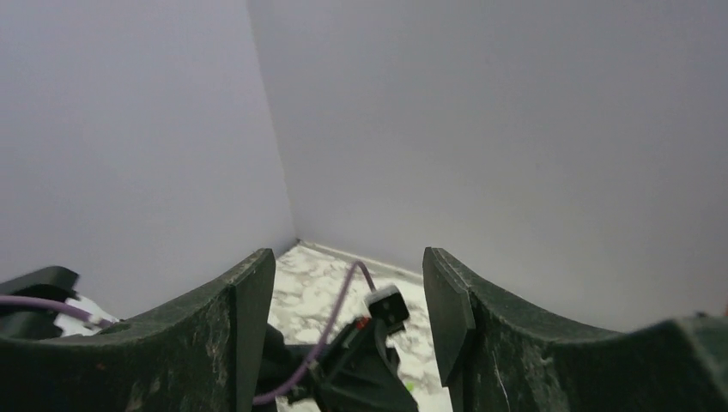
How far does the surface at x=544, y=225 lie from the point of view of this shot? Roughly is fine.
Looks like 68 cm.
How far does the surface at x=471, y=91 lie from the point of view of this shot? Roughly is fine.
Looks like 65 cm.
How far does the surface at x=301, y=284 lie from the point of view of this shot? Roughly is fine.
Looks like 91 cm.
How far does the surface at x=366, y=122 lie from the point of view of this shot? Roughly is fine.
Looks like 81 cm.
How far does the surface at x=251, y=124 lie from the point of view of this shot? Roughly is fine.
Looks like 92 cm.
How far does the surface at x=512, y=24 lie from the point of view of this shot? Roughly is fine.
Looks like 57 cm.
